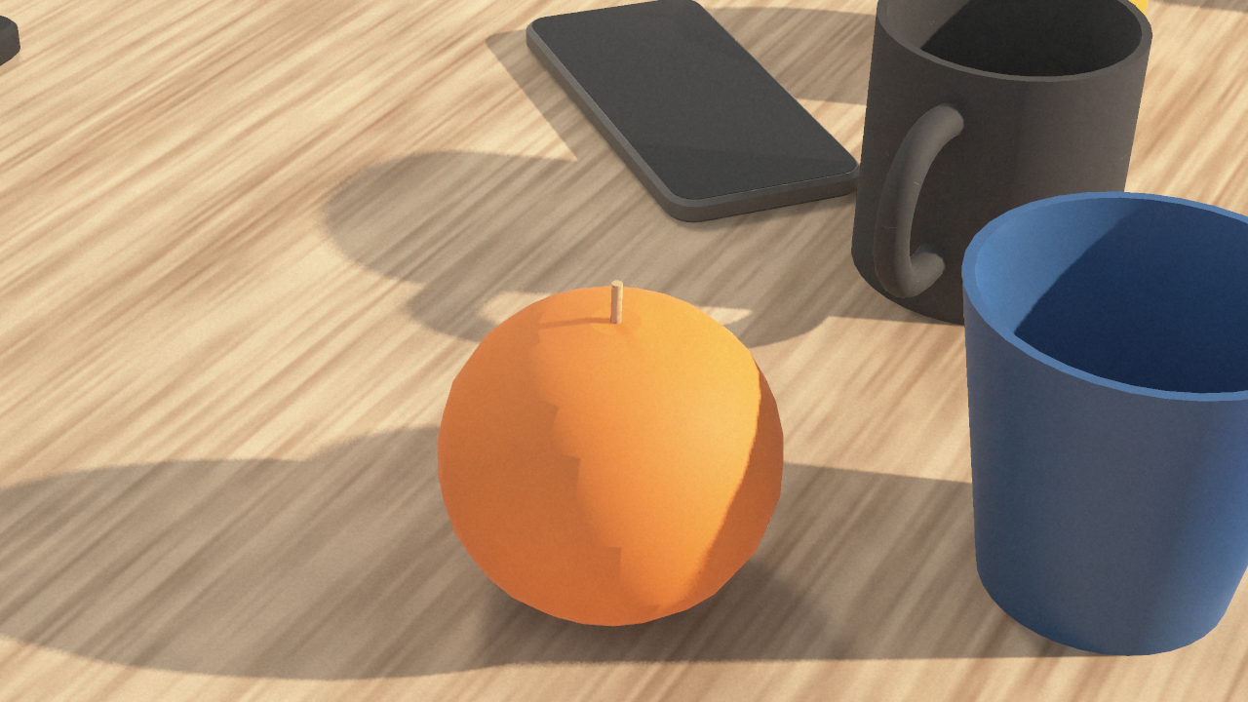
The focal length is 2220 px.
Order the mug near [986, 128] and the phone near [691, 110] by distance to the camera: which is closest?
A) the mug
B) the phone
A
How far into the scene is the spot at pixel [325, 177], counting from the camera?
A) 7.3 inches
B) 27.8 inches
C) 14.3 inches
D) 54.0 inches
B
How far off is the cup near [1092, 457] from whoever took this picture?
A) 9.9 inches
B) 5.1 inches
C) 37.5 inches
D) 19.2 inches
D
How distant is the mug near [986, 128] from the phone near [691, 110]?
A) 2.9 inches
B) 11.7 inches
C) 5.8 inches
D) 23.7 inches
C
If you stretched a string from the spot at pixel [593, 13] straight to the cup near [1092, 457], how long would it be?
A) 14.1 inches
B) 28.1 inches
A
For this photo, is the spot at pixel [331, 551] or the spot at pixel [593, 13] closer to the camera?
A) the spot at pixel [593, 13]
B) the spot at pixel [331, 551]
B
